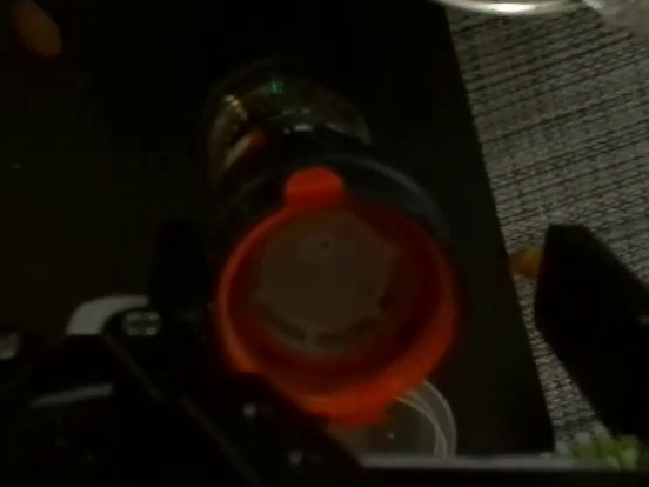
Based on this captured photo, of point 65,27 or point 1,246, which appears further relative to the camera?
point 1,246

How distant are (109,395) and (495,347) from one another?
180mm

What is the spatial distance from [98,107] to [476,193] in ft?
0.36

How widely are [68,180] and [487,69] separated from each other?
0.397 feet

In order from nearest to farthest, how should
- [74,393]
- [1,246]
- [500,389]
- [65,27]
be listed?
[74,393]
[65,27]
[1,246]
[500,389]

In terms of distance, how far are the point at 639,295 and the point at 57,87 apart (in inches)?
6.20

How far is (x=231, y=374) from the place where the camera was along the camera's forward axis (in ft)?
0.34

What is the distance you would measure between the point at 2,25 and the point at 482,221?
0.15m

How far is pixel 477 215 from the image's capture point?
0.26m

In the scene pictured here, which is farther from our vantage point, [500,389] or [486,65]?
[500,389]

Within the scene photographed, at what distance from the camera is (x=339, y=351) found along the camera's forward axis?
0.445 ft

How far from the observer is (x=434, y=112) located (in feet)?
0.80

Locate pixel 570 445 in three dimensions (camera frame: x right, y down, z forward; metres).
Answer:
(0.074, 0.061, 0.283)

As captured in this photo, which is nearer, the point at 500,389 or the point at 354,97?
the point at 354,97

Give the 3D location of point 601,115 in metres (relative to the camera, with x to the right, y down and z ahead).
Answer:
(0.076, -0.036, 0.252)

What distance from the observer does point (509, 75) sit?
0.802 feet

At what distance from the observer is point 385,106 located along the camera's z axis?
0.796 feet

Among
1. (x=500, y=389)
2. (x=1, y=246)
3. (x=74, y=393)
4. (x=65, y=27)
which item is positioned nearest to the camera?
(x=74, y=393)

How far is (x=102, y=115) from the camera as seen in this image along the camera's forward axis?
0.23 metres

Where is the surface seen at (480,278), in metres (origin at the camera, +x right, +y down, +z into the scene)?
(0.045, 0.010, 0.266)

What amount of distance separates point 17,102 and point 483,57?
0.13m

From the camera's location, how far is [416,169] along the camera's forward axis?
251 mm

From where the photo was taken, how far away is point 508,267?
26.6 cm
